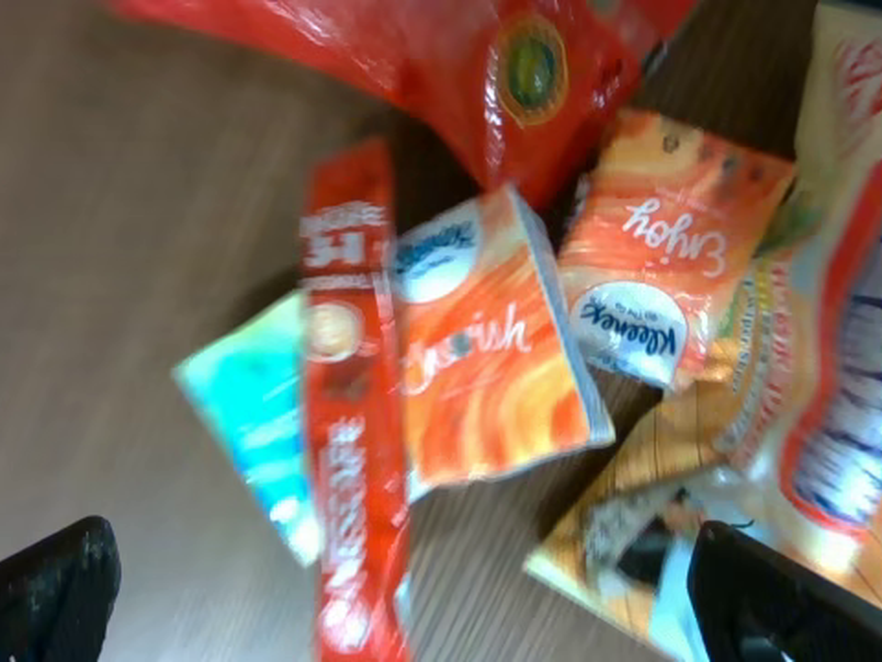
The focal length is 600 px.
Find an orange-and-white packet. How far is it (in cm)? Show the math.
Pixel: (686, 190)
Endpoints: (605, 368), (710, 136)
Apparent span = √((710 - 605)² + (368 - 136)²) = 255 px
True span ≈ 7.0 cm
Depth = focal length × true span / apparent span = 600 × 7.0 / 255 = 16.5 cm
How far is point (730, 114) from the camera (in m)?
0.202
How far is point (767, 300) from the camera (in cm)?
16.2
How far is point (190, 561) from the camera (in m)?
0.211
